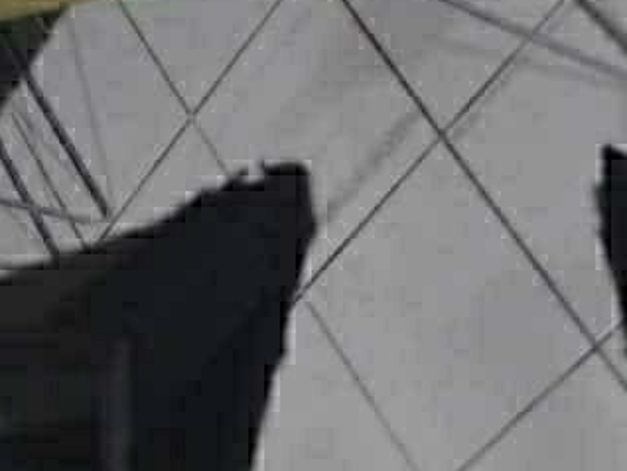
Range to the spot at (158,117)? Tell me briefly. Maybe 1.66m.
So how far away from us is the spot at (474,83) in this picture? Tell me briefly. Looks like 1.33m.
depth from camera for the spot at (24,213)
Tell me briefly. 1.86m or so.
